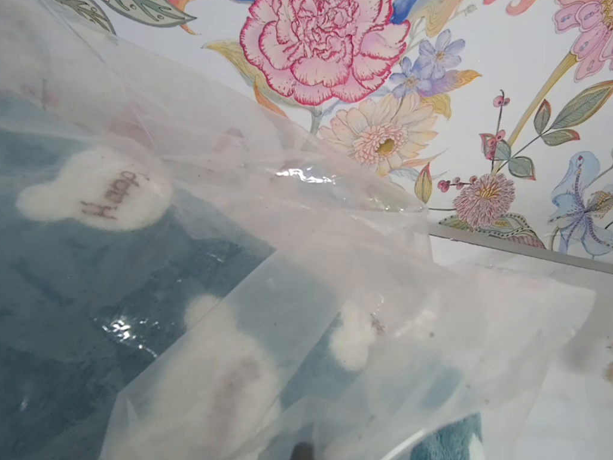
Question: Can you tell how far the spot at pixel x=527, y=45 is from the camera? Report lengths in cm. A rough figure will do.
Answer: 41 centimeters

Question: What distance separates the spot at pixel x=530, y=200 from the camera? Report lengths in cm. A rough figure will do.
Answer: 56 centimeters

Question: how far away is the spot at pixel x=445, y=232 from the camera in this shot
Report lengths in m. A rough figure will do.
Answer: 0.55 meters

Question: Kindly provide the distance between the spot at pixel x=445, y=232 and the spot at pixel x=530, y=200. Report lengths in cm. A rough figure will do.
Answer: 13 centimeters

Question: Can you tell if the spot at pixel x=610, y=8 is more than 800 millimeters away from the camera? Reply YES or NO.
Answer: NO

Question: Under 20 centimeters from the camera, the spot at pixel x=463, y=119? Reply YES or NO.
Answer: NO

